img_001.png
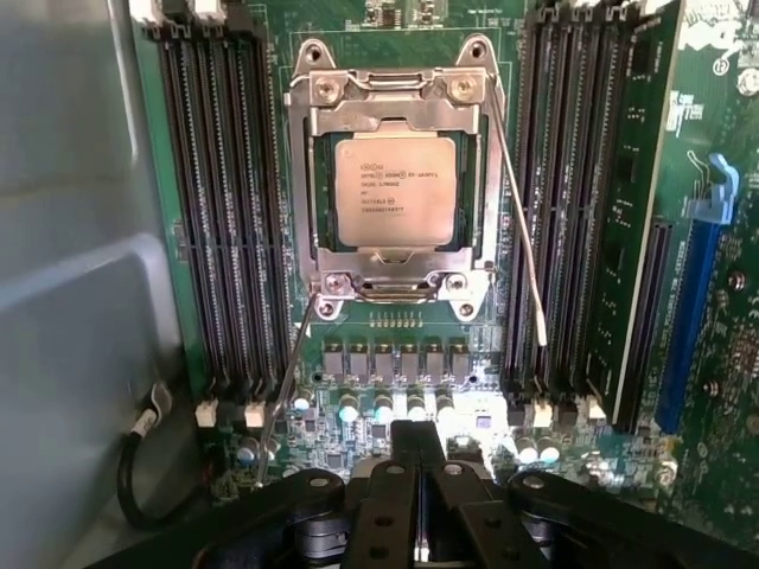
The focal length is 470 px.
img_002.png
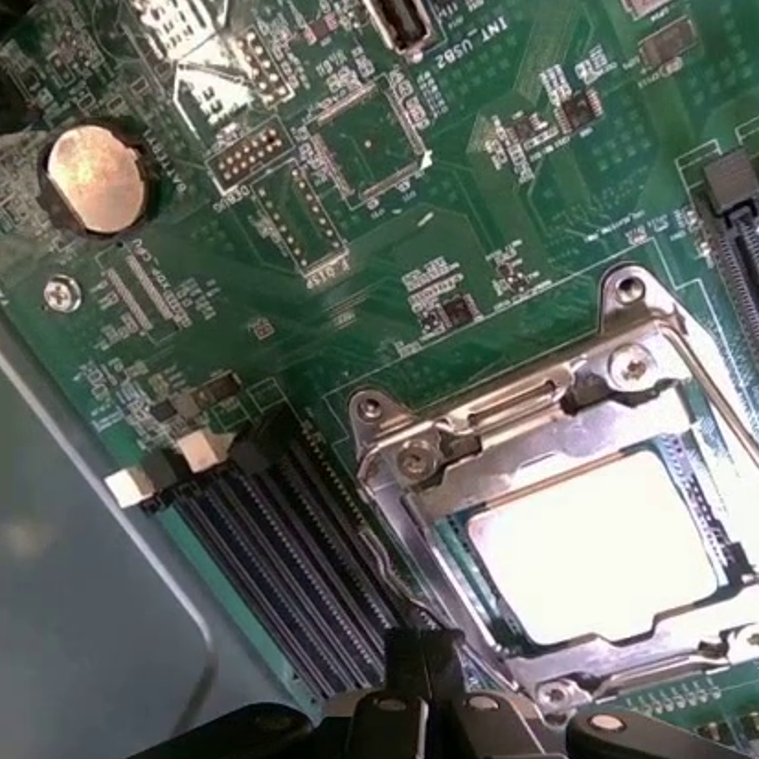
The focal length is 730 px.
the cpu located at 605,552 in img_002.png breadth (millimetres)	43
